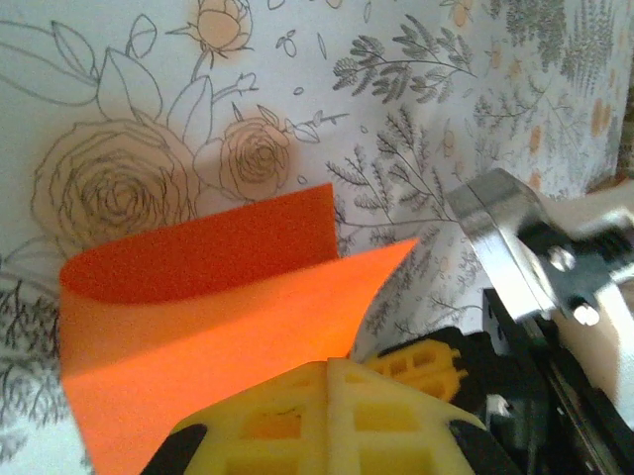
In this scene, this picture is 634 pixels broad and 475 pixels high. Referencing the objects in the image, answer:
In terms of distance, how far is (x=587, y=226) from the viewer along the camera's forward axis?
0.103 m

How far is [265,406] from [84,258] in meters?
0.059

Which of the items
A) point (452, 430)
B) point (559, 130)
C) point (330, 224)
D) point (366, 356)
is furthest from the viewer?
point (559, 130)

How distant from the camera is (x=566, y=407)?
12.3cm

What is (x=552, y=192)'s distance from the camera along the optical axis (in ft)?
1.109

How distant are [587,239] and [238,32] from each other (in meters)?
0.114

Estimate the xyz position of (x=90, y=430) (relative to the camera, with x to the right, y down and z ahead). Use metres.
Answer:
(-0.061, 0.051, 0.101)

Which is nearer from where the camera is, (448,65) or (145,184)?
(145,184)

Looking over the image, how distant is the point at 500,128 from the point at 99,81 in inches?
9.02

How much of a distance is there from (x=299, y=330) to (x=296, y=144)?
6.8 cm

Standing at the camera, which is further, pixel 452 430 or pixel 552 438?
pixel 552 438

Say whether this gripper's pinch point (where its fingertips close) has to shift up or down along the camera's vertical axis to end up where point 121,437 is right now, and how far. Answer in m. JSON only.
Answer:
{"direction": "down", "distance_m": 0.021}

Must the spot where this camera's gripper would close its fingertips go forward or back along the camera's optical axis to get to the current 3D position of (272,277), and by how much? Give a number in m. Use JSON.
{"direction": "forward", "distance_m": 0.040}

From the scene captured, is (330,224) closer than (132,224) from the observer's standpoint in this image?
No

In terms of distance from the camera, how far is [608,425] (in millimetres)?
111

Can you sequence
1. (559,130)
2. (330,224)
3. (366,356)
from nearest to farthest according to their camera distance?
1. (330,224)
2. (366,356)
3. (559,130)

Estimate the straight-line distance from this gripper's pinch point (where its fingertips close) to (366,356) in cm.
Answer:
9.4

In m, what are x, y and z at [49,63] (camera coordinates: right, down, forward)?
(-0.059, -0.038, 0.083)

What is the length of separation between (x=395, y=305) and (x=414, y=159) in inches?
2.83

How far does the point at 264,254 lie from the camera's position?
0.431ft

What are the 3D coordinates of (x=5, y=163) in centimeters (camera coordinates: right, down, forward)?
(-6.6, -1.6, 8.1)

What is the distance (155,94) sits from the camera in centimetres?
9.9

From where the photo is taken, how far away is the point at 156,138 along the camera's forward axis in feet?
0.330

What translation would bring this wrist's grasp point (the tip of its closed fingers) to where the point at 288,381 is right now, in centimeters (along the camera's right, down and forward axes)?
(-0.8, -0.5, -1.5)

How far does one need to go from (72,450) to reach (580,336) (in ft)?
0.515

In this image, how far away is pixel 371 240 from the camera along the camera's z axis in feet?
0.561

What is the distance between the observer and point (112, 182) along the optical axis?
0.313 ft
